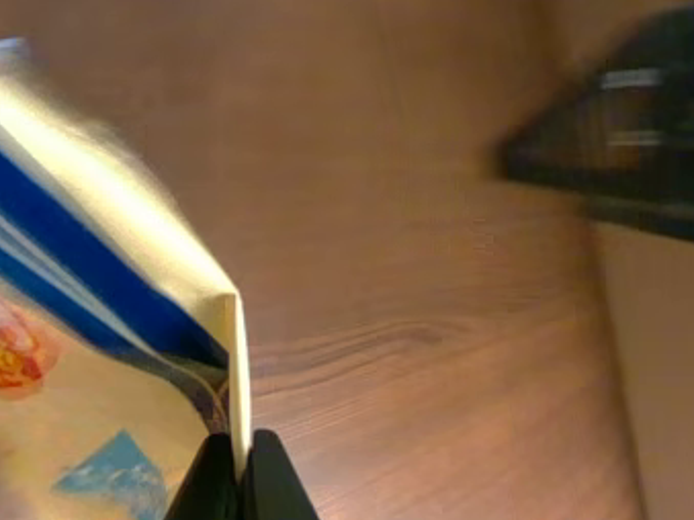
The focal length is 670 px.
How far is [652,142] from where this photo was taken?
0.237 meters

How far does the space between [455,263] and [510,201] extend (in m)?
0.136

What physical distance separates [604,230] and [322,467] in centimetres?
57.8

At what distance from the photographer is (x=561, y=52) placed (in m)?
0.859

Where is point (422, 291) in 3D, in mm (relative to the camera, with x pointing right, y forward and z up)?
(55, 518, -23)

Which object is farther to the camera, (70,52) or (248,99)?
(248,99)

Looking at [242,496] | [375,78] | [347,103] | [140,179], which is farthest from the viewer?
[375,78]

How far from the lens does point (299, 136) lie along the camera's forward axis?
0.427 m

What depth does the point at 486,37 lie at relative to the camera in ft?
2.253

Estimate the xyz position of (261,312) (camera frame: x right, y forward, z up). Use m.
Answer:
(-0.050, 0.378, -0.030)

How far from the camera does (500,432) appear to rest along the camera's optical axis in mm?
582

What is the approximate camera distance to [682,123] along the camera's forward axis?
23.2 centimetres

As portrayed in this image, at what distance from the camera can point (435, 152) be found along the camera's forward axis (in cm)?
56.6

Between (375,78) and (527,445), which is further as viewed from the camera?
(527,445)

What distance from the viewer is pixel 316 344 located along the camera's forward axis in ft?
1.348

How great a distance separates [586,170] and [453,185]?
330 millimetres

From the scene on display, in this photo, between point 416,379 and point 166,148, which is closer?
point 166,148

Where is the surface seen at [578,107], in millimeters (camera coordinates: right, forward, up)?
(85, 259, 57)

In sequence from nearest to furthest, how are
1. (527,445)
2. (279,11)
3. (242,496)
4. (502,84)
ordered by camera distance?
(242,496)
(279,11)
(527,445)
(502,84)

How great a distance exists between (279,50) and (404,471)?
0.961 ft

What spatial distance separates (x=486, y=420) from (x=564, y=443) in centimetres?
15.4

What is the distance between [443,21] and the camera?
2.026ft

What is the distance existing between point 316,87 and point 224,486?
40.0cm
